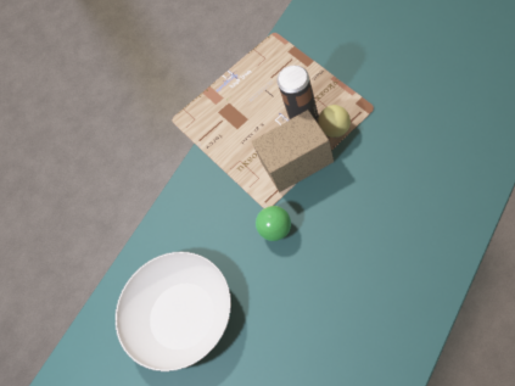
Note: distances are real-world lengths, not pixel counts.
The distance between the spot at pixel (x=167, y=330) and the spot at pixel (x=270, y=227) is 22.9 centimeters.
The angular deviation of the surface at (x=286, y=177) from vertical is 0°.
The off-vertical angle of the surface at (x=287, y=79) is 89°.
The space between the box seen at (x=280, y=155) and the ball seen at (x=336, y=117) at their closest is 0.8 centimeters.
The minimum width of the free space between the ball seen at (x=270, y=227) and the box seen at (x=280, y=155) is 3.6 centimeters.
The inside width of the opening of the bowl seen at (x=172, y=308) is 17.6 centimeters.
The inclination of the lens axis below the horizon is 63°.
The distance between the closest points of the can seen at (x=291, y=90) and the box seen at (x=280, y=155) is 0.6 centimeters.
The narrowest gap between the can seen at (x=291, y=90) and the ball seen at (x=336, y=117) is 0.6 centimeters.
